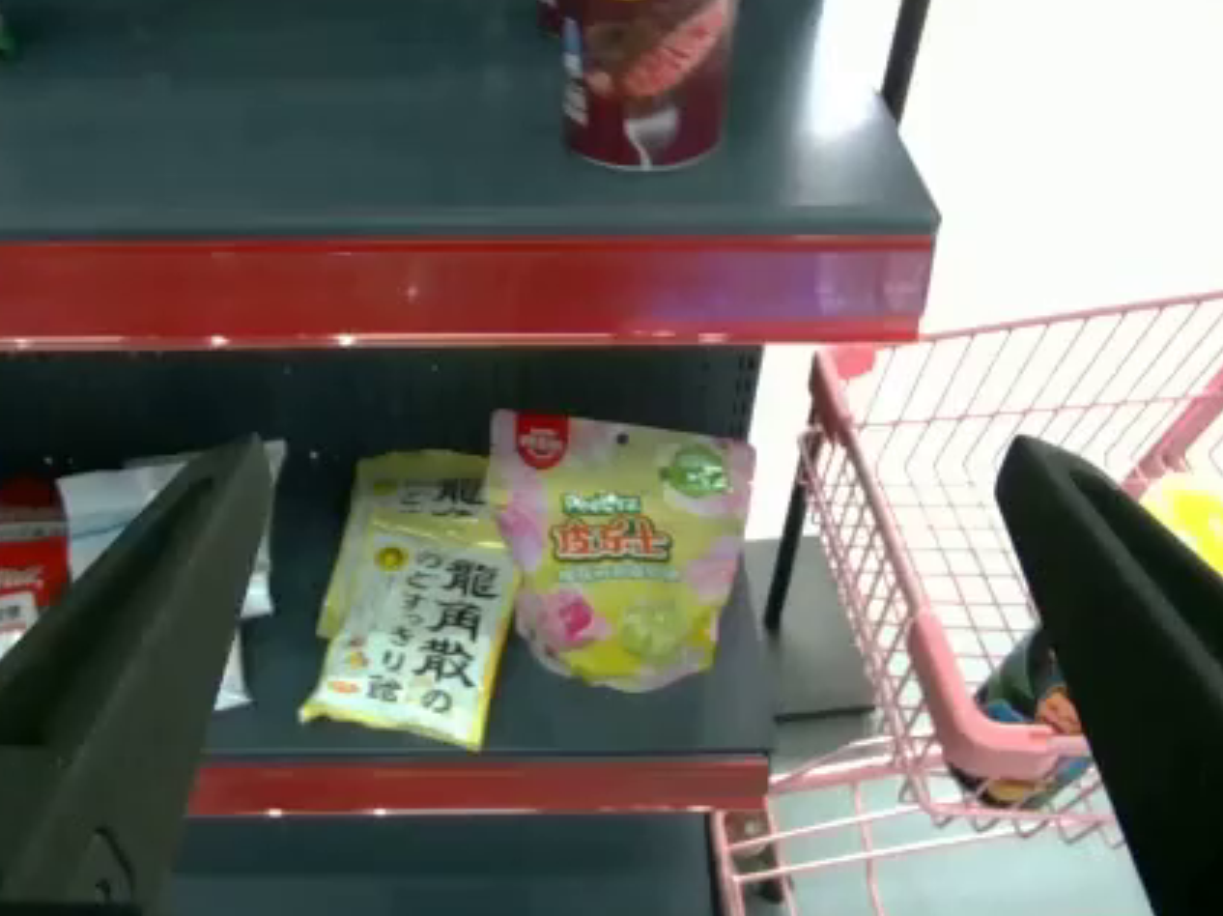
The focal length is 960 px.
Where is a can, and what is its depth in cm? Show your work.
Pixel: (647, 27)
Edge pixels: (566, 75), (728, 75)
Apparent size = 728 − 566 = 162 px
Physical size ≈ 6.2 cm
Depth = focal length × physical size ÷ apparent size = 960 × 6.2 ÷ 162 = 36.7 cm
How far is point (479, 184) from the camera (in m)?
0.37
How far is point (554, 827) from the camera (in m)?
1.04
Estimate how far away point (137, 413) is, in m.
0.83
